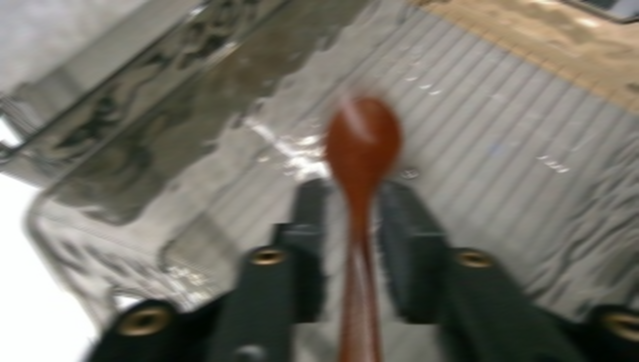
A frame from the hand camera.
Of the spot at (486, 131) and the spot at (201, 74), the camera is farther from the spot at (486, 131).
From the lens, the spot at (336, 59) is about 21.6 centimetres away.
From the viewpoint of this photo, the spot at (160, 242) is 18.0 centimetres away.
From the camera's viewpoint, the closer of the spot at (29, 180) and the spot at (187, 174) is the spot at (29, 180).
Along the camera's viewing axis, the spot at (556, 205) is 16.5 centimetres out.
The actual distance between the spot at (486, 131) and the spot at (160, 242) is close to 19.3 centimetres.
